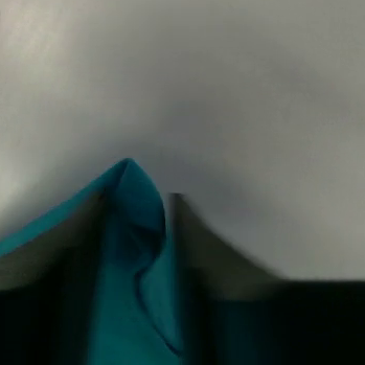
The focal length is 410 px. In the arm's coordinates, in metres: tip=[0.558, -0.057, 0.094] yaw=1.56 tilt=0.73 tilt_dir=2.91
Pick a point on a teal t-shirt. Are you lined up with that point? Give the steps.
Teal t-shirt: pixel (130, 295)
Going straight down, the gripper lands at: (125, 175)
Offset right in the image: about 0.001 m
Offset up in the image: about -0.055 m
Image right, in the arm's axes = (cos(yaw), sin(yaw)) = (cos(1.56), sin(1.56)) = (0.011, 1.000)
Image up, in the arm's axes = (-sin(yaw), cos(yaw)) = (-1.000, 0.011)
Move = offset right * image right + offset up * image up = 0.001 * (0.011, 1.000) + (-0.055) * (-1.000, 0.011) = (0.055, 0.000) m
New position = tip + move = (0.558, -0.057) + (0.055, 0.000) = (0.613, -0.057) m
Distance to move = sqrt(0.055^2 + 0.000^2) = 0.055 m
Lined up (within 0.02 m)? 0.055 >= 0.02, so no
